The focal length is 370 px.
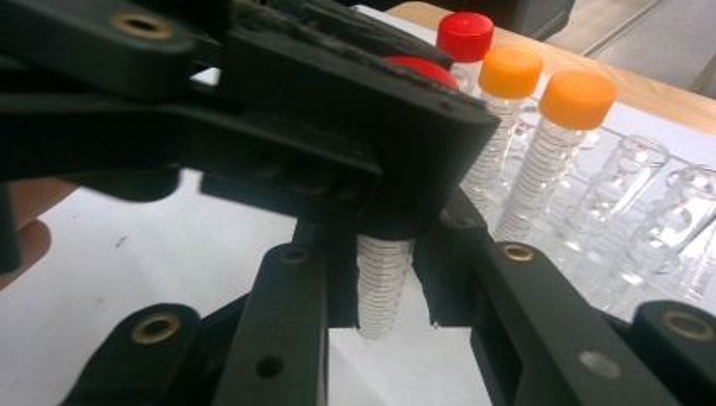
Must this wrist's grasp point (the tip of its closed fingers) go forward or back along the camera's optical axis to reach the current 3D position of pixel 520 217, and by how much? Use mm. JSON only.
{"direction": "forward", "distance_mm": 45}

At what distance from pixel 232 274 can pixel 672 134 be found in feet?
1.120

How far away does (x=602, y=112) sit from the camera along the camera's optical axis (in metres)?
0.116

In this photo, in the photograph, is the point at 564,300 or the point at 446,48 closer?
the point at 564,300

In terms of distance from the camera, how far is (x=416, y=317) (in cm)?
19.5

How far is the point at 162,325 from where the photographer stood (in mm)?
66

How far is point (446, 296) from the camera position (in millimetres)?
89

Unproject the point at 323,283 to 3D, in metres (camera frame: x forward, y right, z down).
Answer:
(0.072, -0.007, 0.015)

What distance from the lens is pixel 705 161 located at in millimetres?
264

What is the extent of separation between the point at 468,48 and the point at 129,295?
0.709ft

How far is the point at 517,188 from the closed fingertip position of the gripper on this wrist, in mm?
74

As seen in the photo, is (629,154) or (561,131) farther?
(629,154)

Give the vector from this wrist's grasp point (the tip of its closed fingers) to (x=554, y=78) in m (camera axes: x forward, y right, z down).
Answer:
(0.011, 0.058, -0.051)

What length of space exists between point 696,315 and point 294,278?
7.3 centimetres

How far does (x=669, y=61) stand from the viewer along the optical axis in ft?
5.506

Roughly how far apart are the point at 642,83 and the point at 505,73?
1.130 ft

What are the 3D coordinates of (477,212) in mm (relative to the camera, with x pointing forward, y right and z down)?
(90, 30, 2)

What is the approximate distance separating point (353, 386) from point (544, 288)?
13.1 cm

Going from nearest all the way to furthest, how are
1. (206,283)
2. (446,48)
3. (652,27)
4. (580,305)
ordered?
(580,305), (446,48), (206,283), (652,27)

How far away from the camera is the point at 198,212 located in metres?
0.246

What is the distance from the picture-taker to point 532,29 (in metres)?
1.506

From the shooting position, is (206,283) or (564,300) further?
(206,283)

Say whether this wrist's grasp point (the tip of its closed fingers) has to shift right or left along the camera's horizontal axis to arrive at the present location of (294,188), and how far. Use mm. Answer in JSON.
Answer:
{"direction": "left", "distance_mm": 18}

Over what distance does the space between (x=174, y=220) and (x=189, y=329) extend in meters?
0.201

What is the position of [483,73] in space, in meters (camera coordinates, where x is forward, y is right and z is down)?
(0.134, 0.047, -0.048)

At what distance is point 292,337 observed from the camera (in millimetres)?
58

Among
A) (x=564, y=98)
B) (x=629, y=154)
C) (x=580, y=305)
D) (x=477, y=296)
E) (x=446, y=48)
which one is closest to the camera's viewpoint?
(x=580, y=305)
